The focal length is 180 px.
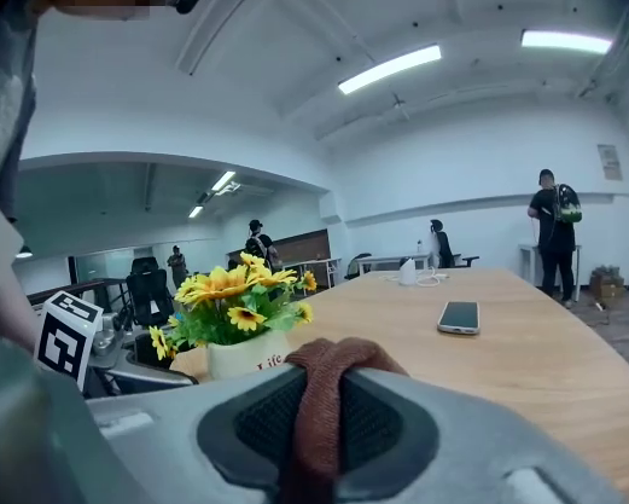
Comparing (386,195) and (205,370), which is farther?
(386,195)

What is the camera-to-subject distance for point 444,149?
90.13 inches

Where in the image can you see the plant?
(234, 312)

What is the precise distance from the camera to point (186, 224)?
17.692ft

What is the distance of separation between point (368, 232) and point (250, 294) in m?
3.435

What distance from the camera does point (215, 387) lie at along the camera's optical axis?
0.077m

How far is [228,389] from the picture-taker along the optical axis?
76mm

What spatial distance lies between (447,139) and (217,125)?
324.7cm

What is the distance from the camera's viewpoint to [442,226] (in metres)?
2.094

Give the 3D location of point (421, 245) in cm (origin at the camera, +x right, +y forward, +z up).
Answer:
(135.4, 208.5, 9.6)

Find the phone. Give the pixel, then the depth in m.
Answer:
(459, 317), 0.300 m

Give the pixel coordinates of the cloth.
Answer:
(324, 378)

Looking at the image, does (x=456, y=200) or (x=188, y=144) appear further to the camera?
(x=456, y=200)

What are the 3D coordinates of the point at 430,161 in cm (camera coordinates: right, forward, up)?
(182.7, 247.2, 149.4)

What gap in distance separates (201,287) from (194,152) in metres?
2.198

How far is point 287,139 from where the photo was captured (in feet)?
9.068

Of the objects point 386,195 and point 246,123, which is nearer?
point 246,123

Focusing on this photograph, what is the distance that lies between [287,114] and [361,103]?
1.208 meters

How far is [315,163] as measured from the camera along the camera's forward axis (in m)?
3.255

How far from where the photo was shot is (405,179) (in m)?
2.792
